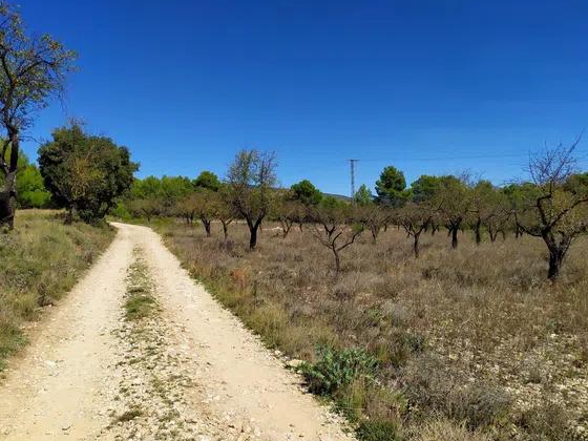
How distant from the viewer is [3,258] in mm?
12295

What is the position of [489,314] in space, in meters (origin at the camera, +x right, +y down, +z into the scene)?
(6.17, 2.97, 11.68)

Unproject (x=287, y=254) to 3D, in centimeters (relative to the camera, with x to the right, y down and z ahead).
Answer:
(-47, 231, 2487)

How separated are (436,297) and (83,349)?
11257 mm

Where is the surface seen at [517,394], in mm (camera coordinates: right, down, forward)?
(4142, 3231, 6856)

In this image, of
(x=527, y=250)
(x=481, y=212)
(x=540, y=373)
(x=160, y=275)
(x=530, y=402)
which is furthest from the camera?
(x=481, y=212)

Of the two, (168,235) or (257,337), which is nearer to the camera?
(257,337)

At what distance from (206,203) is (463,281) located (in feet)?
92.3

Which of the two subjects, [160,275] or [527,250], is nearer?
[160,275]

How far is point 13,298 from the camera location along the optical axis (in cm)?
951

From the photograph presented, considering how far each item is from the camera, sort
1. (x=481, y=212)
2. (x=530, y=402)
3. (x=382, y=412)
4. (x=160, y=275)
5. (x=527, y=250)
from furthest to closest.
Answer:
1. (x=481, y=212)
2. (x=527, y=250)
3. (x=160, y=275)
4. (x=530, y=402)
5. (x=382, y=412)

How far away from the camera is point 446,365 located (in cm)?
763

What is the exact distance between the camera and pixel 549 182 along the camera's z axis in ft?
56.2

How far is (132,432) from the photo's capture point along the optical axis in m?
4.81

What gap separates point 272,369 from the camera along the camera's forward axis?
7.14 m

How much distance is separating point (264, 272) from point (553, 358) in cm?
1208

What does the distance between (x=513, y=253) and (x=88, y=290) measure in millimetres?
26163

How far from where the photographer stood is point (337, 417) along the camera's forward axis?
5500 millimetres

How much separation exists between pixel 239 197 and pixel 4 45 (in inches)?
614

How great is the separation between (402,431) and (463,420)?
36.6 inches

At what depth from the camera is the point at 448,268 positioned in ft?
64.6

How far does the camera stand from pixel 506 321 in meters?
11.0

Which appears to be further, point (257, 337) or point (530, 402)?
point (257, 337)
